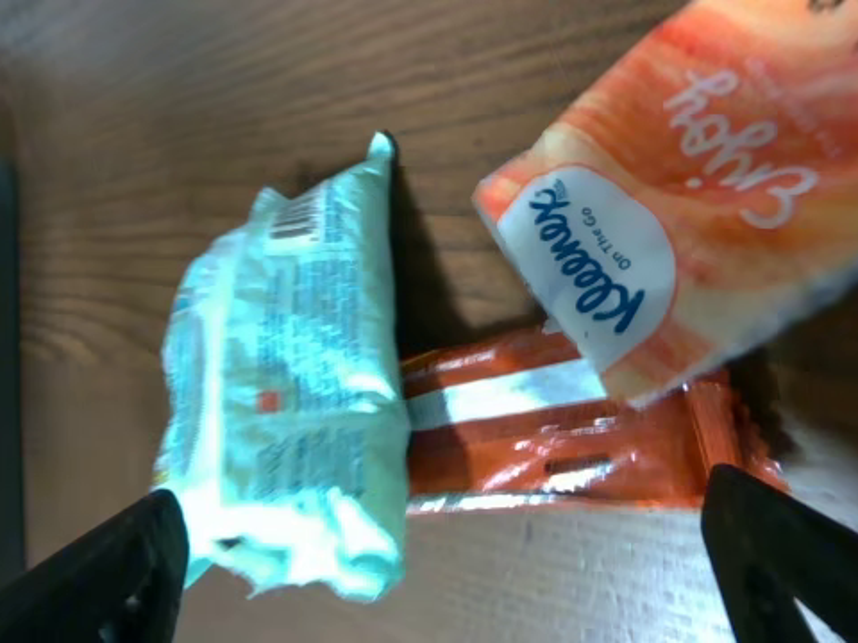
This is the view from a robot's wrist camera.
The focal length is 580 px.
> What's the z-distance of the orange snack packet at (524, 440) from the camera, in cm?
12.9 centimeters.
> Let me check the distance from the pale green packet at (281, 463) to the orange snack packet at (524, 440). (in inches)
2.2 inches.
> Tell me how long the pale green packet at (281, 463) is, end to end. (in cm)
10.2 centimeters.
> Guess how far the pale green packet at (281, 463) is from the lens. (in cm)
13.4 centimeters.
